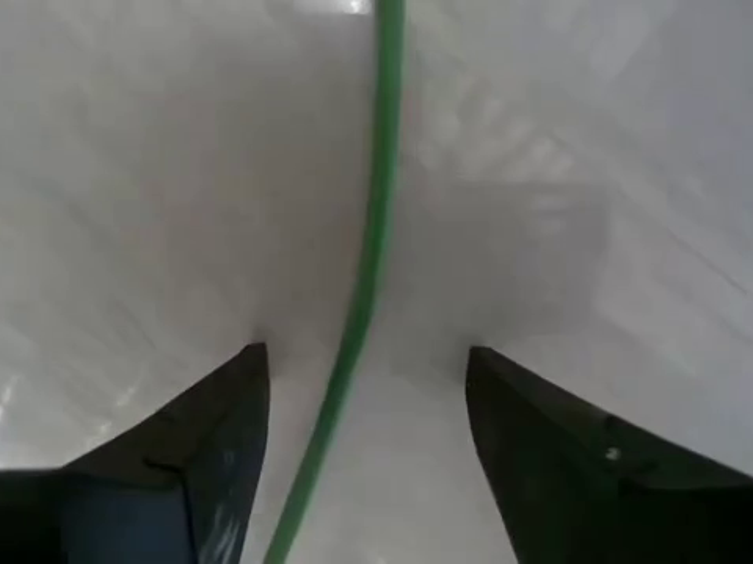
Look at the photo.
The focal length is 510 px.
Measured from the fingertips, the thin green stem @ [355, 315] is 1.3 cm away.
